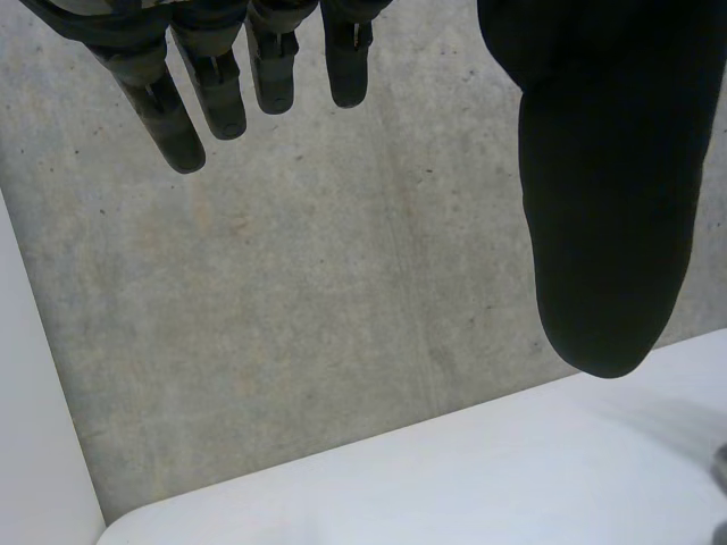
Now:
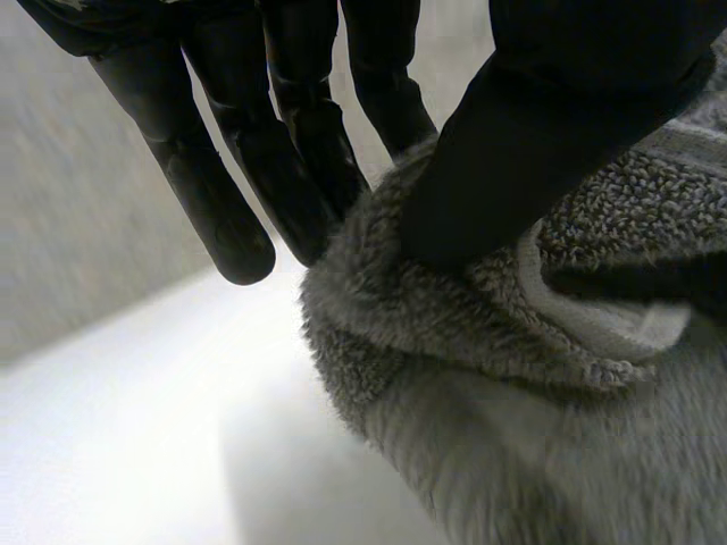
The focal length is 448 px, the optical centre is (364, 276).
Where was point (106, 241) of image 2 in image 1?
[287, 408]
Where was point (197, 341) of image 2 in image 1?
[344, 522]
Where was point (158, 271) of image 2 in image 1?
[316, 437]
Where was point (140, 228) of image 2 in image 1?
[313, 402]
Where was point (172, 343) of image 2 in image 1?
[324, 516]
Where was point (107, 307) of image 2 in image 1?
[274, 457]
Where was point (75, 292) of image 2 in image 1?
[257, 442]
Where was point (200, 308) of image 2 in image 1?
[347, 486]
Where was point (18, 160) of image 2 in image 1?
[250, 345]
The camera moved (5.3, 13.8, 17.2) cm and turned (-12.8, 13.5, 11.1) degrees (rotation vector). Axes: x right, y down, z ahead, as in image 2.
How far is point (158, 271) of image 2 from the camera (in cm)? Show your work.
Match in image 1: (316, 437)
Lens distortion: small
With the camera's turn undone = (316, 437) rotated by (12.8, -13.5, -11.1) degrees = (233, 352)
Disparity in y = 352 - 271 = 81 px
Pixels from centre = 352 - 276 = 76 px
Depth = (focal length * move down - pixels from centre * move ahead) / disparity = (448 * 13.8 - 76 * 17.2) / 81 = (6182.4 - 1307.2) / 81 = 4875.2 / 81 = 60.2 cm
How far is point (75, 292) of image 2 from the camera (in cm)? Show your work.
Match in image 1: (257, 442)
Lens distortion: small
With the camera's turn undone = (257, 442) rotated by (12.8, -13.5, -11.1) degrees = (174, 371)
Disparity in x = 174 - 75 = 99 px
Pixels from centre = 174 - 364 = -190 px
Depth = (focal length * move right - pixels from centre * move ahead) / disparity = (448 * 5.3 - (-190) * 17.2) / 99 = (2374.4 - (-3268)) / 99 = 5642.4 / 99 = 57.0 cm
